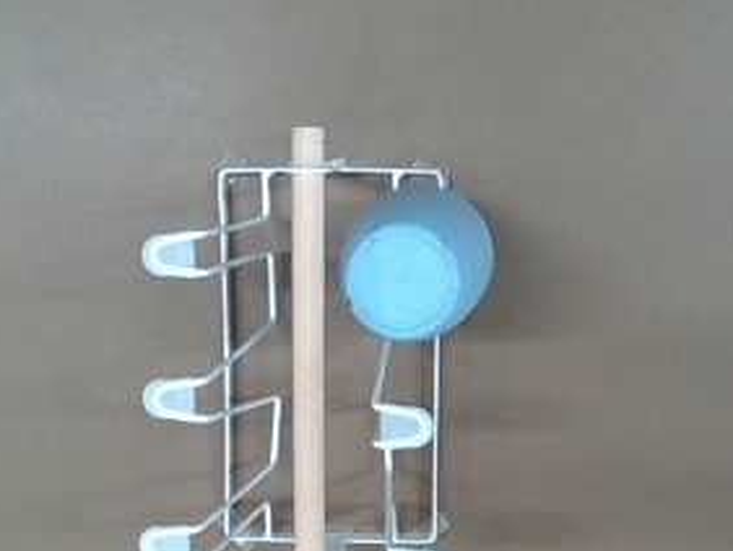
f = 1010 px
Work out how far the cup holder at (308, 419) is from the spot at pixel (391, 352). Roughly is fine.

0.18m

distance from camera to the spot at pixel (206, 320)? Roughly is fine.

0.62m

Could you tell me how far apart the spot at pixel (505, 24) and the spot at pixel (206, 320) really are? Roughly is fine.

0.25m

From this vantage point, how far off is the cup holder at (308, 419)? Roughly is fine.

0.44m

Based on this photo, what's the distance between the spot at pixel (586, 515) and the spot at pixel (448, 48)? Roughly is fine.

0.30m

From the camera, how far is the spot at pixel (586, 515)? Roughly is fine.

0.62m

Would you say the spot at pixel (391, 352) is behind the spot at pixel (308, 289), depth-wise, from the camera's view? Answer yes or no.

yes

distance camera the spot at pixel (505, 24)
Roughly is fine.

0.60m

